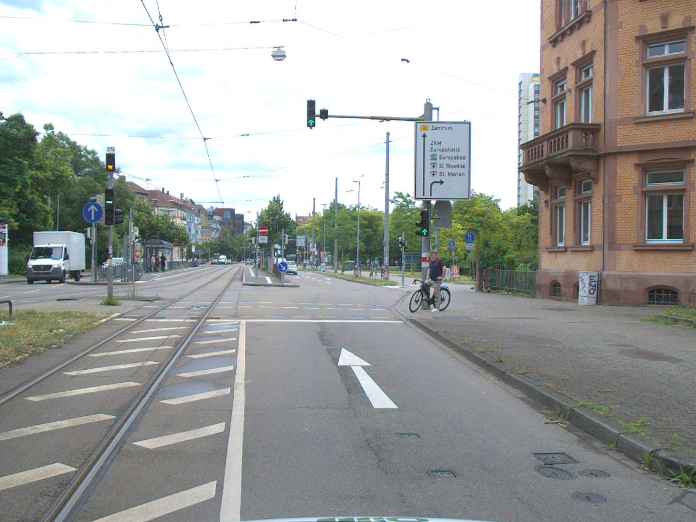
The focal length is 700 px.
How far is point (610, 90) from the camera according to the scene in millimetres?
22118

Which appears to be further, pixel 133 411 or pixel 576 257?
pixel 576 257

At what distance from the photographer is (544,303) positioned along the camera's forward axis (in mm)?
22297

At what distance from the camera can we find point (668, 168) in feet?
70.0

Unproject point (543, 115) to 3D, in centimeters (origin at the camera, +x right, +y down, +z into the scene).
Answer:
(753, -532, 2716)

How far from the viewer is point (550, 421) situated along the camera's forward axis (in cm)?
675

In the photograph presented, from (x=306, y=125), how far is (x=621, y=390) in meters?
16.2

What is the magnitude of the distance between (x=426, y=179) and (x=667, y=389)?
15.4 metres

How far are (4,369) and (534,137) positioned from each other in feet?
67.6

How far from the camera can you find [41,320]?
1455cm

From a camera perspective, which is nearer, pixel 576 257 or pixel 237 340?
pixel 237 340

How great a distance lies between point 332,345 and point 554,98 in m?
18.0

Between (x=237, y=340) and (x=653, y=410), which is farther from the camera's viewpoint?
(x=237, y=340)

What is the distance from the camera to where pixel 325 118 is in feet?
73.2

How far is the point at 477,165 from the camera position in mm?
22227

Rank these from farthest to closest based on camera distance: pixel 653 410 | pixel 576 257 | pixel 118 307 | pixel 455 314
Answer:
pixel 576 257 > pixel 118 307 > pixel 455 314 > pixel 653 410

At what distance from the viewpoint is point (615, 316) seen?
16970 millimetres

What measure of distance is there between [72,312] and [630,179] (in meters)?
16.5

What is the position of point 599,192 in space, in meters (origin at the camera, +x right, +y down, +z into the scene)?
(8.04, -2.08, 22.64)

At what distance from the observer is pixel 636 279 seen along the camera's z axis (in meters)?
21.6

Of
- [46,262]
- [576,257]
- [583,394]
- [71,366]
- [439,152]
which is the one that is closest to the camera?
[583,394]

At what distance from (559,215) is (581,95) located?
4.31m

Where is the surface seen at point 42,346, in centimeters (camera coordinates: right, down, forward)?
(-488, 130, 1116)
